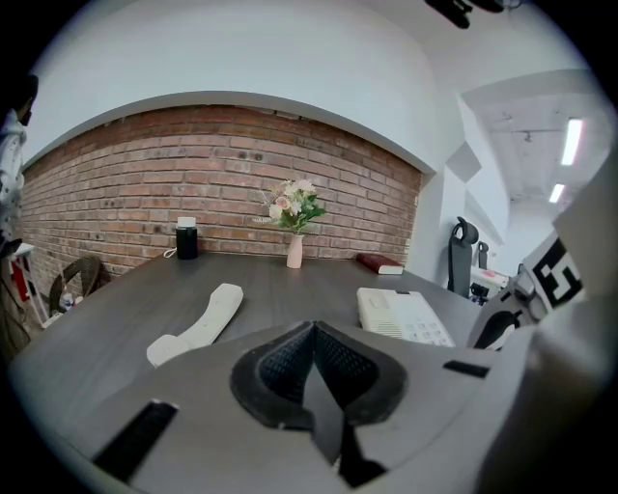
Between the point at 391,160 and the point at 197,164, which is at greater depth?
=> the point at 391,160
Between the point at 240,140 and the point at 347,315, which is at greater depth?
=> the point at 240,140
Between the point at 382,194 and the point at 277,272, which is at greater depth?
=> the point at 382,194
Would the point at 389,283 be more than 900 mm from the camera in this shot? (yes/no)
=> no
